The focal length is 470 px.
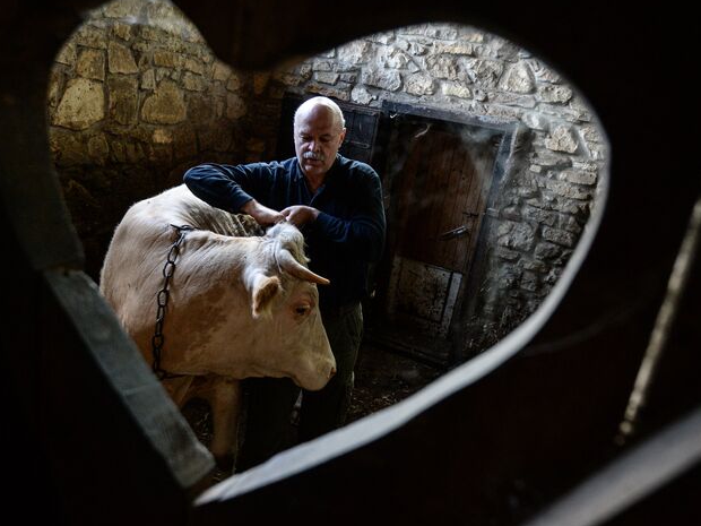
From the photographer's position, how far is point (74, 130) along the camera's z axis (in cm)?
290

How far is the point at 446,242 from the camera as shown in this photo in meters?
4.13

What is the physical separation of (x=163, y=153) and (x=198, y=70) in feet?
2.33

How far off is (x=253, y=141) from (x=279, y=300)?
306cm

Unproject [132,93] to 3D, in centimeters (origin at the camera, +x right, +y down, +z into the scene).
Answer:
(-146, -114, 322)

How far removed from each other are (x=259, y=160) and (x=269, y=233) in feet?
9.15

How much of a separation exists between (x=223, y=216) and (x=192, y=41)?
7.04 feet

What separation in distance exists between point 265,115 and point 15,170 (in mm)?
4090

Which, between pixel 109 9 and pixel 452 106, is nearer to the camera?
pixel 109 9

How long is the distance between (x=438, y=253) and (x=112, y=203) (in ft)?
8.45

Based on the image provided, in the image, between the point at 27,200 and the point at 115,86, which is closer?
the point at 27,200

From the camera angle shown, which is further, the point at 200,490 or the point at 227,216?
the point at 227,216

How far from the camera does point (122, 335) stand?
444 millimetres

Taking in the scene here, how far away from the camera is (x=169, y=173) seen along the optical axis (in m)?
3.62

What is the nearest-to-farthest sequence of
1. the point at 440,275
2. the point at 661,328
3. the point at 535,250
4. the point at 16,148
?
the point at 661,328 → the point at 16,148 → the point at 535,250 → the point at 440,275

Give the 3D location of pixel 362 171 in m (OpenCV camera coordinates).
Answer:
(0.06, -0.42, 2.17)

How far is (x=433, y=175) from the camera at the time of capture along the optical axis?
4057mm

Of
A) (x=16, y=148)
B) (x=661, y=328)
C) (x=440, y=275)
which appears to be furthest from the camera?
(x=440, y=275)

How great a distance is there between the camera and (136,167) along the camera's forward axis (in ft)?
11.0

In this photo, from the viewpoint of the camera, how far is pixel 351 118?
390 cm

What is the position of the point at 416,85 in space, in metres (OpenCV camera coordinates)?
(0.53, -1.41, 3.69)

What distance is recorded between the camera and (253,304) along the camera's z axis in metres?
1.38

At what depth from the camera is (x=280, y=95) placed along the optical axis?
4186 mm
